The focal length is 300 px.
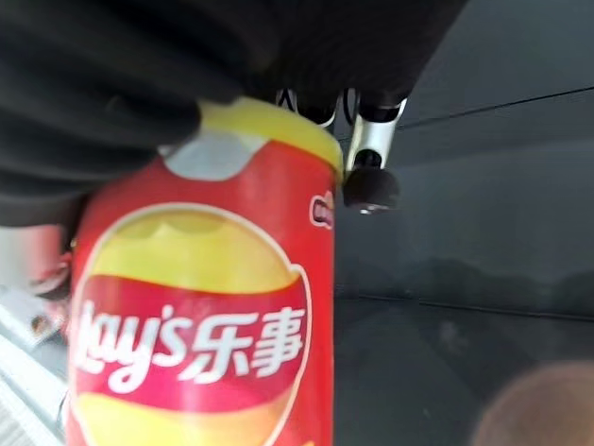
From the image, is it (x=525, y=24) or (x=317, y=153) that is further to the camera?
(x=525, y=24)

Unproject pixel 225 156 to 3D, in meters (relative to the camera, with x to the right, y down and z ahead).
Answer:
(-0.015, -0.014, 0.062)

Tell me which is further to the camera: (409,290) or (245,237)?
(409,290)

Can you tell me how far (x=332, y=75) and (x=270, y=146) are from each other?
0.92 inches

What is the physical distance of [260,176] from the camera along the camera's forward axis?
0.211 ft

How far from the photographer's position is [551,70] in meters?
0.231

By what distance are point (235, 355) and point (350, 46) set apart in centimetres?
6.7

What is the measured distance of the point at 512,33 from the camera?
0.231 meters

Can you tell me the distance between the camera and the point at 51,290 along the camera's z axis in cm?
8.0

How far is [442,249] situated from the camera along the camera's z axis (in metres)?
0.356

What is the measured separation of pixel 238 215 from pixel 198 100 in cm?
2.3

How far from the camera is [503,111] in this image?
258 millimetres

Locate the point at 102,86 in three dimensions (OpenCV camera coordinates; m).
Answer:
(-0.030, -0.021, 0.045)

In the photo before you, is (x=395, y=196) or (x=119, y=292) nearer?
(x=119, y=292)

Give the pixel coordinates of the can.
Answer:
[205,309]

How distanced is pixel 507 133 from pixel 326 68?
0.264m

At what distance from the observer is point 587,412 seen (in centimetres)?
24.6

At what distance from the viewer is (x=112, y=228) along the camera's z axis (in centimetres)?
6.1
